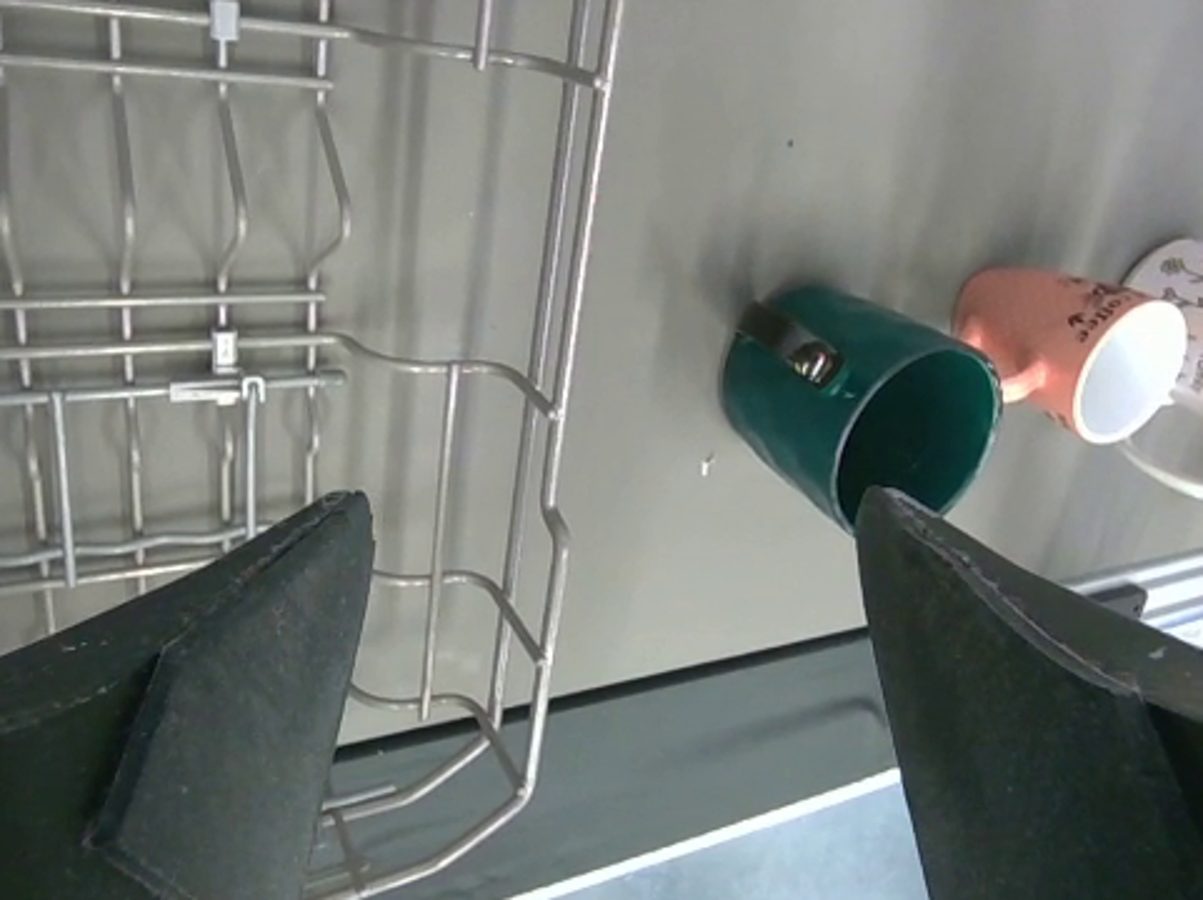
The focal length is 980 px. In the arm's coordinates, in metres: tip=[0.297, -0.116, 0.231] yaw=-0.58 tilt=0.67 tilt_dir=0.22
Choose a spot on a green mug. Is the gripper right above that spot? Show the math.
Green mug: at (846, 393)
Spot straight below the gripper: (305, 221)
Offset right in the image ≈ 0.176 m
Offset up in the image ≈ -0.073 m
Image right, in the arm's axes = (cos(yaw), sin(yaw)) = (cos(-0.58), sin(-0.58)) = (0.836, -0.548)
Image up, in the arm's axes = (-sin(yaw), cos(yaw)) = (0.548, 0.836)
Move = offset right · image right + offset up · image up = 0.176 · (0.836, -0.548) + (-0.073) · (0.548, 0.836) = (0.107, -0.157) m
Goal = tip + move = (0.297, -0.116) + (0.107, -0.157) = (0.404, -0.273) m
Length of the move = √(0.107² + (-0.157)²) = 0.190 m
Lined up (within 0.02 m)? 0.190 ≥ 0.02, so no
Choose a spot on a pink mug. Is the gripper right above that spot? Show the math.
Pink mug: at (1084, 348)
Spot straight below the gripper: (305, 221)
Offset right in the image ≈ 0.301 m
Offset up in the image ≈ -0.076 m
Image right, in the arm's axes = (cos(yaw), sin(yaw)) = (cos(-0.58), sin(-0.58)) = (0.836, -0.548)
Image up, in the arm's axes = (-sin(yaw), cos(yaw)) = (0.548, 0.836)
Move = offset right · image right + offset up · image up = 0.301 · (0.836, -0.548) + (-0.076) · (0.548, 0.836) = (0.210, -0.228) m
Goal = tip + move = (0.297, -0.116) + (0.210, -0.228) = (0.507, -0.344) m
Length of the move = √(0.210² + (-0.228)²) = 0.310 m
Lined up (within 0.02 m)? 0.310 ≥ 0.02, so no
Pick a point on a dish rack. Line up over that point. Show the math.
Dish rack: at (1, 393)
Spot straight below the gripper: (305, 221)
Offset right in the image ≈ -0.099 m
Offset up in the image ≈ -0.041 m
Image right, in the arm's axes = (cos(yaw), sin(yaw)) = (cos(-0.58), sin(-0.58)) = (0.836, -0.548)
Image up, in the arm's axes = (-sin(yaw), cos(yaw)) = (0.548, 0.836)
Move = offset right · image right + offset up · image up = -0.099 · (0.836, -0.548) + (-0.041) · (0.548, 0.836) = (-0.105, 0.020) m
Goal = tip + move = (0.297, -0.116) + (-0.105, 0.020) = (0.192, -0.096) m
Length of the move = √((-0.105)² + 0.020²) = 0.107 m
Already lined up (within 0.02 m)? 0.107 ≥ 0.02, so no
